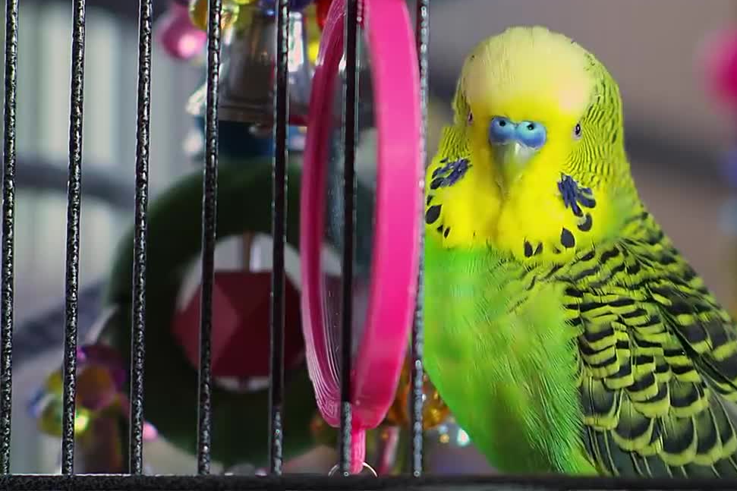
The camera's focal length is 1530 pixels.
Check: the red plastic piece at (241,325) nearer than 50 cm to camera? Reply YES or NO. YES
